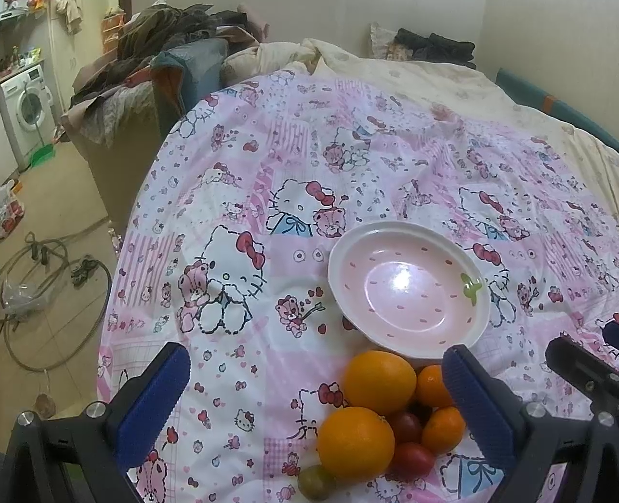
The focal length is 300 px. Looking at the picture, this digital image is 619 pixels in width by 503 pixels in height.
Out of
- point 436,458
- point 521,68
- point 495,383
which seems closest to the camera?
point 495,383

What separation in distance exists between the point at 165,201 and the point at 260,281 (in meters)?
0.205

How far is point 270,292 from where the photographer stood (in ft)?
1.021

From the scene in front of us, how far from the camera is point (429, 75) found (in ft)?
3.595

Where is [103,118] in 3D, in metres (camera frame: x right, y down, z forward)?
(-0.526, -0.345, 0.570)

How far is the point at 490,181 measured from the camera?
20.11 inches

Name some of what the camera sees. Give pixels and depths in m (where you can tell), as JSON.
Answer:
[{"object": "pink strawberry-pattern plate", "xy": [410, 260], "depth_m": 0.373}, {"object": "washing machine", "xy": [29, 111]}]

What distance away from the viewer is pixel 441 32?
1.248m

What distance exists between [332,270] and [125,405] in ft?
0.872

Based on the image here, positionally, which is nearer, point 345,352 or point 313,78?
point 345,352

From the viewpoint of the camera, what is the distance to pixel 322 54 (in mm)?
896

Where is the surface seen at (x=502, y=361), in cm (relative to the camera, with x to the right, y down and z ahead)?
(21.4, 12.0, 26.2)

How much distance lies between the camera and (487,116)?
87.8 centimetres

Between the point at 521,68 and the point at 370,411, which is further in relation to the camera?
the point at 521,68

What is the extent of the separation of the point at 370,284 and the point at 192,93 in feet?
1.441

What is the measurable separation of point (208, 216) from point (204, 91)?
0.300 meters

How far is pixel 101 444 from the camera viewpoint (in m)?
0.047

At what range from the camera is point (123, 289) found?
31.3 centimetres
